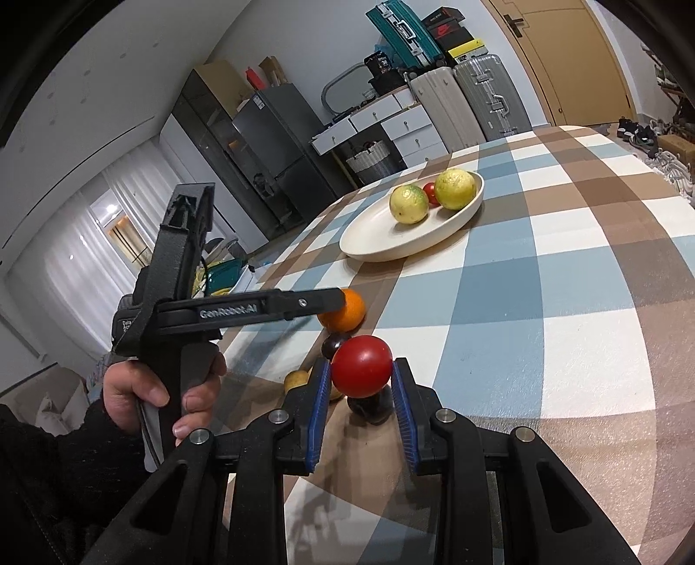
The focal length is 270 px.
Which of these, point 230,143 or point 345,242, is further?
point 230,143

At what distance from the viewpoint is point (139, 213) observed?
2.44 m

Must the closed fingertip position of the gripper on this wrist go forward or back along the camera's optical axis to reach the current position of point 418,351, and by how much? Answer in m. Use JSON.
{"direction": "forward", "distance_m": 0.047}

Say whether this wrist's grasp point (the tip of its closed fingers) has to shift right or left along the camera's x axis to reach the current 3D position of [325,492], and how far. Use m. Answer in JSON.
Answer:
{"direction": "left", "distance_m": 0.022}

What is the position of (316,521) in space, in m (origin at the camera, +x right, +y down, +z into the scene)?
(-0.025, 0.126, 0.113)

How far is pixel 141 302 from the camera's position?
0.421 ft

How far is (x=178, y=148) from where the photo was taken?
2.46m

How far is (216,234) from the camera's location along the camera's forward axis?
3.39 meters

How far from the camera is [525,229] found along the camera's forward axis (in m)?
0.20

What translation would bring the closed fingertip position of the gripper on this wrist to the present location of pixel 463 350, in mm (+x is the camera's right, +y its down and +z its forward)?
(63, -6, 27)

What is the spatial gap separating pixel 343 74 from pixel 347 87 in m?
0.13

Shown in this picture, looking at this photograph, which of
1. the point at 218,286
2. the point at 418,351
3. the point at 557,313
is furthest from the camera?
the point at 218,286

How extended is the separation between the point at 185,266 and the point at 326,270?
0.762 feet

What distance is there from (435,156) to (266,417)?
2.02m

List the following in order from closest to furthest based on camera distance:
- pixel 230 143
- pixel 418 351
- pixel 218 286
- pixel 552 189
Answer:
pixel 418 351 → pixel 552 189 → pixel 218 286 → pixel 230 143

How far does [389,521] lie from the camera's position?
0.10 metres

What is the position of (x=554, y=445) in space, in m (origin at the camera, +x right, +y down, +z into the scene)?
(0.088, 0.065, 0.083)

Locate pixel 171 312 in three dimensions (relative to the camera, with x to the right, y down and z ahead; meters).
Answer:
(-0.110, 0.007, 0.128)

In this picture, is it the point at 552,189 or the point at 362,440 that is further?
the point at 552,189

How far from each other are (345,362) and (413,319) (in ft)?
0.33

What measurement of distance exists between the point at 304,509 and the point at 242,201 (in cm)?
337.0

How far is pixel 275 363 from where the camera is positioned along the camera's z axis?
0.864ft

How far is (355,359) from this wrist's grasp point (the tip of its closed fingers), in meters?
0.02

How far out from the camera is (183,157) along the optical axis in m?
2.57

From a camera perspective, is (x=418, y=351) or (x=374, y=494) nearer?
(x=374, y=494)

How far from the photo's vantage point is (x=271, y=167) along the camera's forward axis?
224.1 centimetres

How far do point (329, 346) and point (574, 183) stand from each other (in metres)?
0.31
